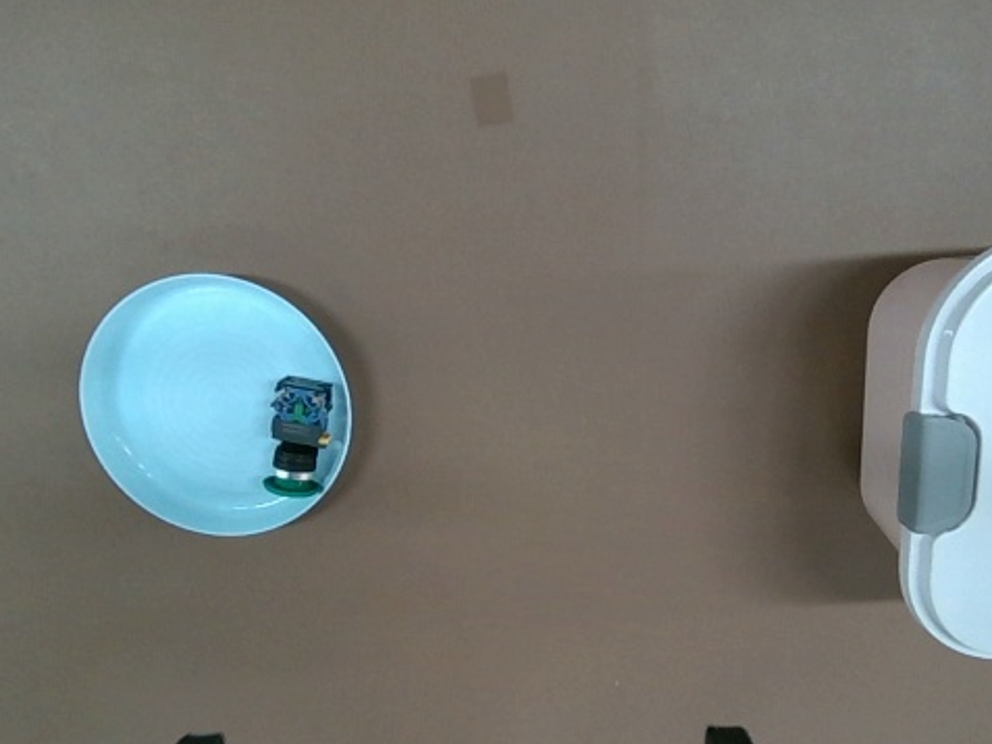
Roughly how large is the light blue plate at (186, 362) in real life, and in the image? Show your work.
Actual size ≈ 18.3 cm
Edges: (82, 405), (350, 405)
Apparent size = 350 - 82 = 268 px
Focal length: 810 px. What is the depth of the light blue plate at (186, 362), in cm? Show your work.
Distance = focal length · actual size / apparent size = 810 · 18.3 / 268 = 55.3 cm
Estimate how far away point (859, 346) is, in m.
0.552
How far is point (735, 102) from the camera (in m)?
0.508
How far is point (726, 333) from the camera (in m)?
0.550
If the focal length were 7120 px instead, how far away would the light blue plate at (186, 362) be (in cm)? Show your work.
Distance = focal length · actual size / apparent size = 7120 · 18.3 / 268 = 486.2 cm
